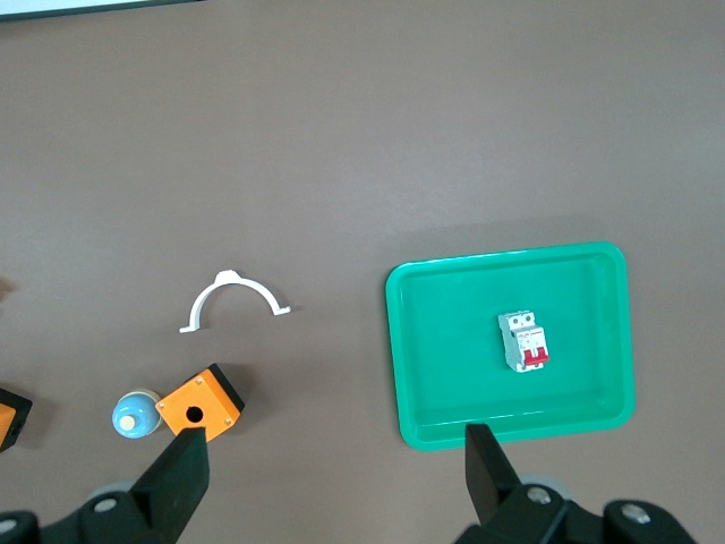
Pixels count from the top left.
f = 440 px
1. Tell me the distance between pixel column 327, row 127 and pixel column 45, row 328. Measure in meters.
0.484
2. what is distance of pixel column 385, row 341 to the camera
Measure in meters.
0.624
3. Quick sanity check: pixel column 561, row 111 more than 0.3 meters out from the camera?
Yes
